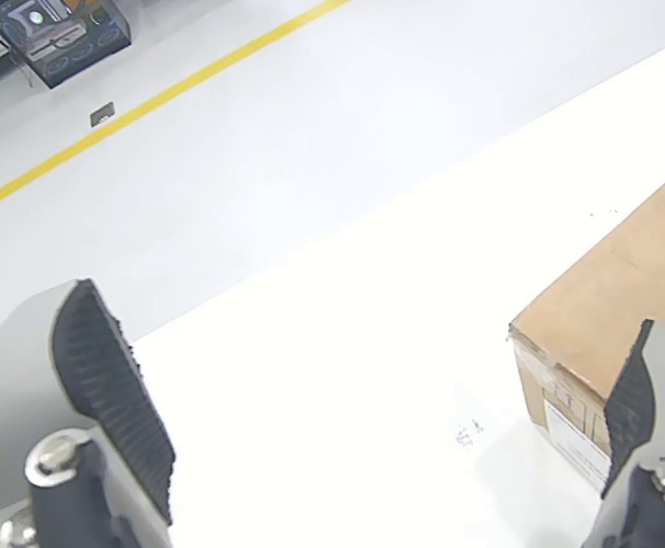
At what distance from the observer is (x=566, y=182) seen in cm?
52.6

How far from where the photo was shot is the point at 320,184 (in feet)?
5.333

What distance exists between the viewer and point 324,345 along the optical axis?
1.715 ft

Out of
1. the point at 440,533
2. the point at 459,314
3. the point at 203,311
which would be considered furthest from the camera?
the point at 203,311

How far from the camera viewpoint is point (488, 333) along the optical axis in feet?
1.528

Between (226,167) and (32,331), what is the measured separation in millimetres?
1804

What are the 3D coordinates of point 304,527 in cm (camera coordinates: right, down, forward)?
(-2.4, 21.2, 42.9)

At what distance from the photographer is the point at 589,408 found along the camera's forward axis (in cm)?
26.0

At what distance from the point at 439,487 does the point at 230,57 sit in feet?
7.173

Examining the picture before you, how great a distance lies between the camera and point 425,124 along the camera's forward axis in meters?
1.611

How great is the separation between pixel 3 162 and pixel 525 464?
2.674 m

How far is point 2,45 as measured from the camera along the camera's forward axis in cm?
284.1

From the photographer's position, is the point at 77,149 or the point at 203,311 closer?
the point at 203,311

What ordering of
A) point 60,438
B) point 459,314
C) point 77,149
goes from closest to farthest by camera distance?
1. point 60,438
2. point 459,314
3. point 77,149

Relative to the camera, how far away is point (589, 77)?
1.483 metres

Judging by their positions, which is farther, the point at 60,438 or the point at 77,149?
the point at 77,149

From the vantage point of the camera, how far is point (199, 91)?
2.182 m

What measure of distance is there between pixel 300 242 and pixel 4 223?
1.348 m

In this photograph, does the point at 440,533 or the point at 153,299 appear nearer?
the point at 440,533

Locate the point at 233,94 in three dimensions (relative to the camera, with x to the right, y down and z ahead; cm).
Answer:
(-38.1, -69.1, 208.0)

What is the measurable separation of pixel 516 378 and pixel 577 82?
135.7 centimetres

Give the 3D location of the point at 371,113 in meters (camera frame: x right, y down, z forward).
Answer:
(0.128, -0.523, 1.728)

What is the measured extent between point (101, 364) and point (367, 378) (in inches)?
15.62
